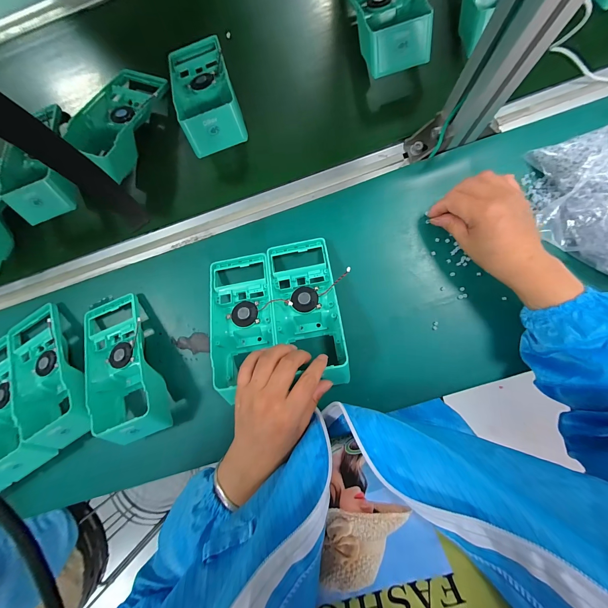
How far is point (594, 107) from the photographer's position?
1.079ft

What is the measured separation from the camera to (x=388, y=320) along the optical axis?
348 millimetres

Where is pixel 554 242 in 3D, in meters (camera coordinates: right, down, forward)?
(0.301, -0.074, 0.326)

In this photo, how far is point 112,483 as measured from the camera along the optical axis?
1.281 feet

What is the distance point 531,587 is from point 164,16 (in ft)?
2.674

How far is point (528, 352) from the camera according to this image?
328mm

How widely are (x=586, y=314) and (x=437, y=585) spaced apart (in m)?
0.264

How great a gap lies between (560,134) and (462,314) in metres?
0.254

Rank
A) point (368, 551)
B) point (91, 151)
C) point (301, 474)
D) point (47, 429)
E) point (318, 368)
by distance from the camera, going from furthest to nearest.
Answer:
point (91, 151), point (47, 429), point (318, 368), point (301, 474), point (368, 551)

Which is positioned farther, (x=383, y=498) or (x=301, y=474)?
(x=301, y=474)

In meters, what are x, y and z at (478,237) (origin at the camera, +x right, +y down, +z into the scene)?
(0.190, -0.072, 0.295)

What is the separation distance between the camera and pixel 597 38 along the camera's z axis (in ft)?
1.221

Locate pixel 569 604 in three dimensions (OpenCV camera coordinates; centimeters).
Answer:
(12.9, 14.6, 13.2)

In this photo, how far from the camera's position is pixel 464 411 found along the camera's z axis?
1127 millimetres

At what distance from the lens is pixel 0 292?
16.86 inches

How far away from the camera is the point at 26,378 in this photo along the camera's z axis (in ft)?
1.218

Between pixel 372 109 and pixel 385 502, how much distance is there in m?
0.464

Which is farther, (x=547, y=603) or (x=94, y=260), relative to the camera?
(x=94, y=260)

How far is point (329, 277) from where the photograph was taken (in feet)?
1.122

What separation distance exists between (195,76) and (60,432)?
517 millimetres

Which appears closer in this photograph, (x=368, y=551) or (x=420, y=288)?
(x=368, y=551)

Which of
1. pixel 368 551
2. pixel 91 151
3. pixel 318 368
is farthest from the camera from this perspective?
pixel 91 151

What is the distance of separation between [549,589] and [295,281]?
1.015ft
